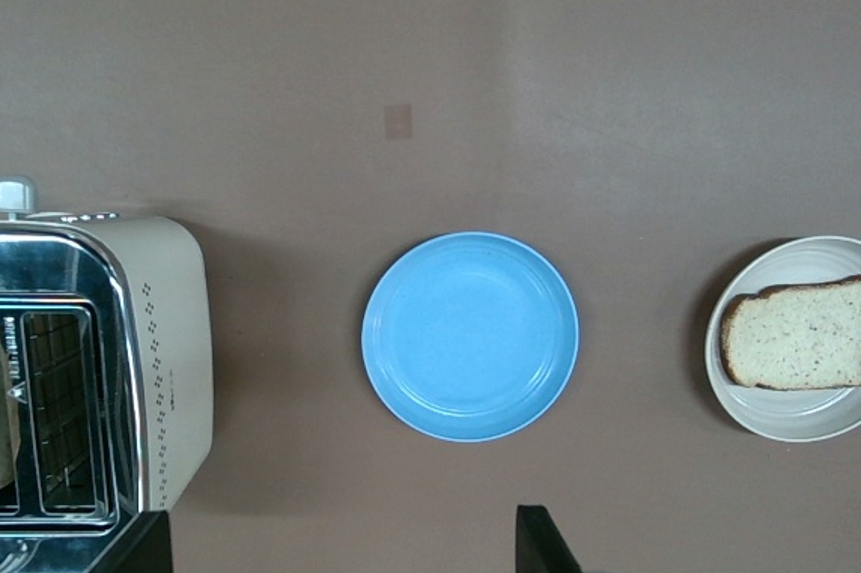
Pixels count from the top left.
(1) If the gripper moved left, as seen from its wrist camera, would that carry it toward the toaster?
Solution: yes
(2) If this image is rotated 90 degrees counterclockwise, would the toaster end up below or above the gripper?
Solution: below
